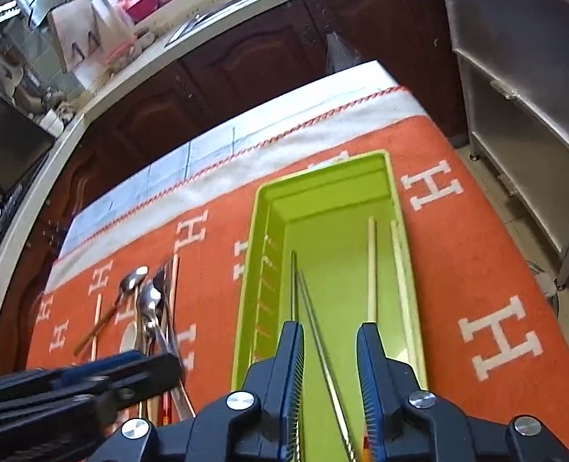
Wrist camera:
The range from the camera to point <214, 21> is 784 millimeters.
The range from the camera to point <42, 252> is 649 millimeters.
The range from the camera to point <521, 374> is 162 millimeters.
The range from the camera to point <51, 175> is 721 millimeters.
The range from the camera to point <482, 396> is 167 millimeters.
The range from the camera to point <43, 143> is 868 millimeters.
